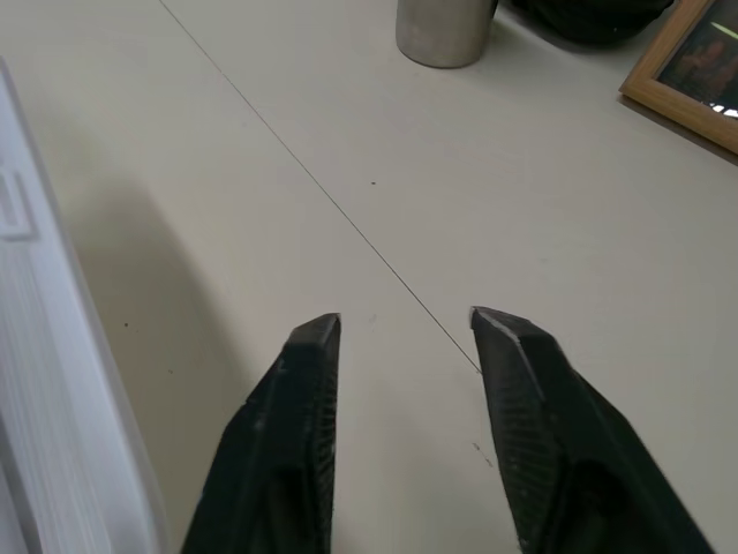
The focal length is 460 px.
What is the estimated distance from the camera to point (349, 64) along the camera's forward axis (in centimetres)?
34.5

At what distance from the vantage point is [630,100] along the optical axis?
1.133 feet

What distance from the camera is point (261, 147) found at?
0.28 meters

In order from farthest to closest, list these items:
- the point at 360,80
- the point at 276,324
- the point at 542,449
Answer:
the point at 360,80 → the point at 276,324 → the point at 542,449

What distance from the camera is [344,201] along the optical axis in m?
0.26

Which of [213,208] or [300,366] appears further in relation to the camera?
[213,208]

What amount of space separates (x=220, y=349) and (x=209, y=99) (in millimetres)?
189

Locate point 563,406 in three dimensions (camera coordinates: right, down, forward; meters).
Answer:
(0.028, 0.018, 0.064)

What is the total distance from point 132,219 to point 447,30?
0.837ft

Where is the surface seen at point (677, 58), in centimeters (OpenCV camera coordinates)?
(22.0, -15.4, 31.3)

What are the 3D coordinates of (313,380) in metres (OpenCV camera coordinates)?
(-0.008, 0.016, 0.069)

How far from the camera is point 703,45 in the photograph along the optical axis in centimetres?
30.4

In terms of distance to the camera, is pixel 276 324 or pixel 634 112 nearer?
pixel 276 324

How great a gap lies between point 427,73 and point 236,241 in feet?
0.68

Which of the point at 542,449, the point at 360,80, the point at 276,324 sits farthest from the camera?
the point at 360,80

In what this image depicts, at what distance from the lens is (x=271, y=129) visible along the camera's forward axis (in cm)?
29.3

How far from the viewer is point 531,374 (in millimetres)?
69

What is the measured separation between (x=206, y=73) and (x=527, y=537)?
0.35 meters

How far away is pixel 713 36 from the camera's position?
30.1 cm

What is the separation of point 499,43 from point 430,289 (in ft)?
0.84

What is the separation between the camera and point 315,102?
315 mm

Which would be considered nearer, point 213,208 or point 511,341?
point 511,341

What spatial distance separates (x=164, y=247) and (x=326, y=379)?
0.616ft
